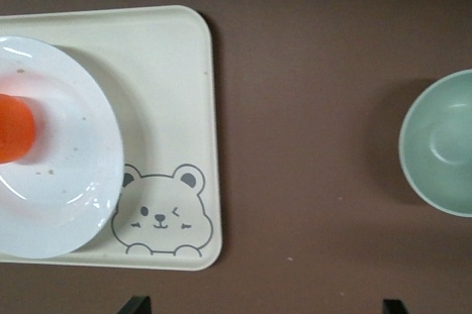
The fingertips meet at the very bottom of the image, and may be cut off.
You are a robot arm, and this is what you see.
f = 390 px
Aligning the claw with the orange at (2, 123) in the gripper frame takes 27.3 centimetres to the left and 7.6 centimetres up.
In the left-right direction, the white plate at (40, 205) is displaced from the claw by 27.4 centimetres to the left.
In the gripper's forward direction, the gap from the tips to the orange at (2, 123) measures 22.7 centimetres.
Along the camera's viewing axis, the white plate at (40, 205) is 43.7 centimetres out.
